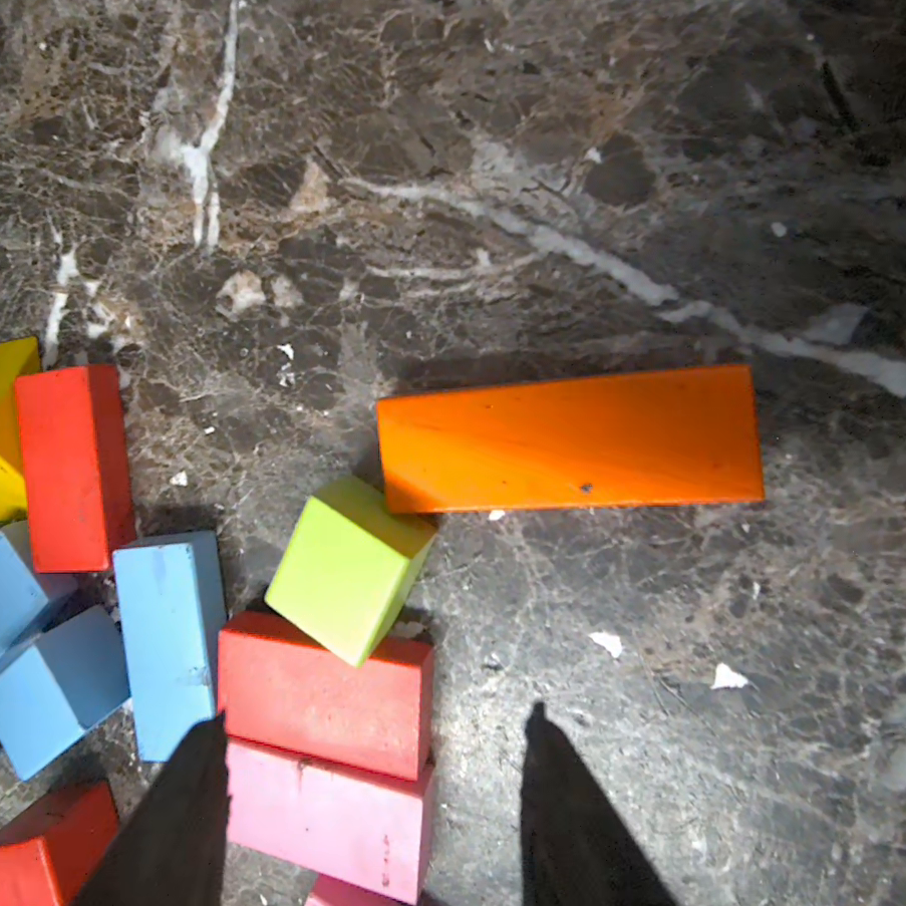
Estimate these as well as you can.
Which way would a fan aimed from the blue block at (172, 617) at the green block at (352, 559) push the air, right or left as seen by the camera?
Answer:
right
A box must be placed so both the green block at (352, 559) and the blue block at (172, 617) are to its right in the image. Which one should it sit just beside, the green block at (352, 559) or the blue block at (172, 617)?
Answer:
the blue block
